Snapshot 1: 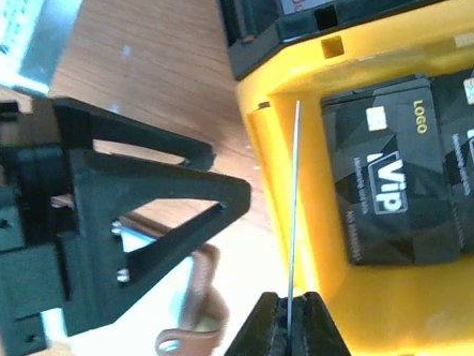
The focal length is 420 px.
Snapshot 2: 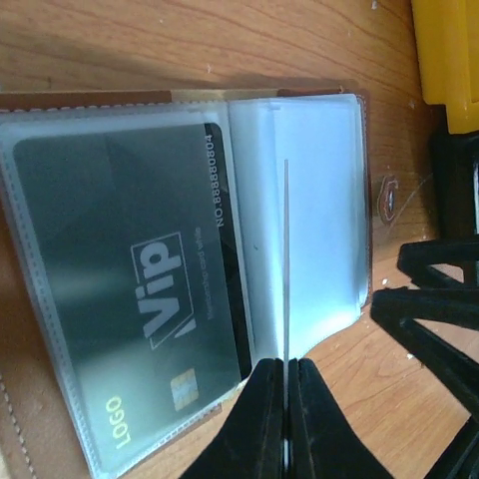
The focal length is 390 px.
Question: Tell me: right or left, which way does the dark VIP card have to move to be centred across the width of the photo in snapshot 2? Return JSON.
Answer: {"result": "right"}

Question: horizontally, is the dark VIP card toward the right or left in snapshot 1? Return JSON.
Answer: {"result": "right"}

